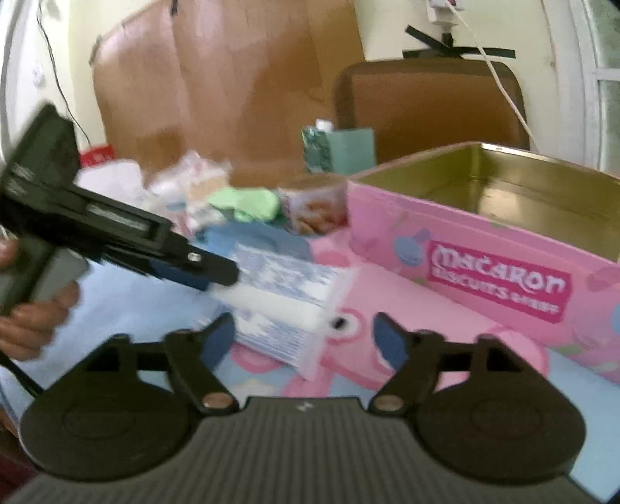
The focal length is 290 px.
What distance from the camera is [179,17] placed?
1.564 feet

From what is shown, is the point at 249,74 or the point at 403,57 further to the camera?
the point at 249,74

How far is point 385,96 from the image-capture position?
45.4 cm

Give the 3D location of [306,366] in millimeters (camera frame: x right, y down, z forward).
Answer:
(2, 72, 164)

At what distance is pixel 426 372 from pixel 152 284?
284 mm

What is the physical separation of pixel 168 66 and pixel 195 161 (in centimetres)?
27.0

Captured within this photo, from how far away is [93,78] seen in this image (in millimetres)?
606

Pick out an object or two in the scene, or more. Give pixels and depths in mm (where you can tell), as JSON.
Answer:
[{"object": "open pink tin", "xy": [484, 279], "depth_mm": 154}, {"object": "tissue packet", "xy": [282, 298]}]

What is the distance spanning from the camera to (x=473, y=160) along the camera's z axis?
383 mm

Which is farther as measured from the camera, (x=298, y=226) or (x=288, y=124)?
(x=288, y=124)

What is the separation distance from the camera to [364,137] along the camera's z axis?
0.45 m

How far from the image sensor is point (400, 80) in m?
0.43

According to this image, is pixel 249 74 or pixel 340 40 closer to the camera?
pixel 340 40

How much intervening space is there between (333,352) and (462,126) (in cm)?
46.7

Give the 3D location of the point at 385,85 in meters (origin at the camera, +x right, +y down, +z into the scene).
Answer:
(0.148, -0.290, 0.445)

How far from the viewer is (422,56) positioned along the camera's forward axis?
1.352ft

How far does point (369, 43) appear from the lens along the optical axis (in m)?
0.43

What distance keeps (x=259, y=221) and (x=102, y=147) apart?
0.58 m
